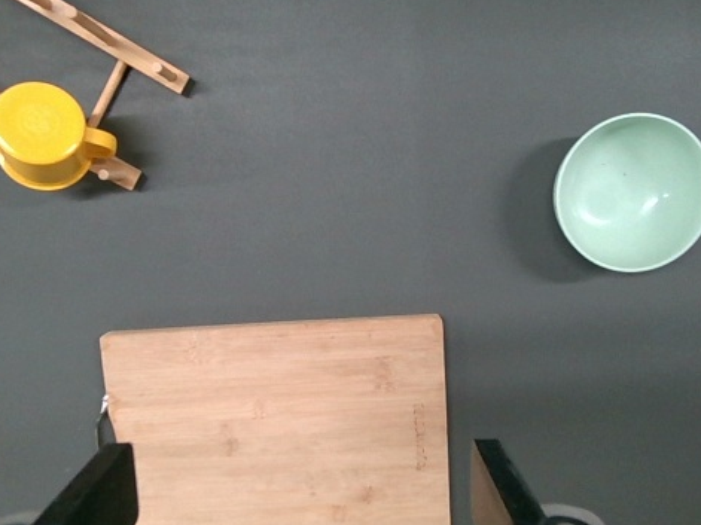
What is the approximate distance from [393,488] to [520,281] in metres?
0.239

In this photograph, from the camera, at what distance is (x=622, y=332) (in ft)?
1.845

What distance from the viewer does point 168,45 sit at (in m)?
0.532

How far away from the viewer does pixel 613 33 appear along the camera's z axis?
527 millimetres

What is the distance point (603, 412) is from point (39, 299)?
570 millimetres

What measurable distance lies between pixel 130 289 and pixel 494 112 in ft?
1.274

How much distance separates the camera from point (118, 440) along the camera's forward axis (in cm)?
56.9

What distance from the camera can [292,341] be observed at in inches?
21.74

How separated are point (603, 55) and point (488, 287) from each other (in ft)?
0.782

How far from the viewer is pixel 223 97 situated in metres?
0.537

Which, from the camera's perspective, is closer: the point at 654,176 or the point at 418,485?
the point at 654,176

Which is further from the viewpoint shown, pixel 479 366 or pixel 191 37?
pixel 479 366

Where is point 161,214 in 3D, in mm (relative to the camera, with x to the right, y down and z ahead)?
(-182, -46, 552)

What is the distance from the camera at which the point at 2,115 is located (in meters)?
0.429

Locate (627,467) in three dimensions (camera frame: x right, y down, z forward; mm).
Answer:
(278, 206, 580)

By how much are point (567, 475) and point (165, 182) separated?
492 mm

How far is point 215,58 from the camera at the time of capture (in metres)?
0.533

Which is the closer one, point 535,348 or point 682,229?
point 682,229

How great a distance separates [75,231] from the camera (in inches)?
21.83

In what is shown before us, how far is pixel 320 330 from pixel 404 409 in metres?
0.112

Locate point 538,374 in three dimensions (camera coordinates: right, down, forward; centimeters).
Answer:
(18.4, 11.0, 56.8)
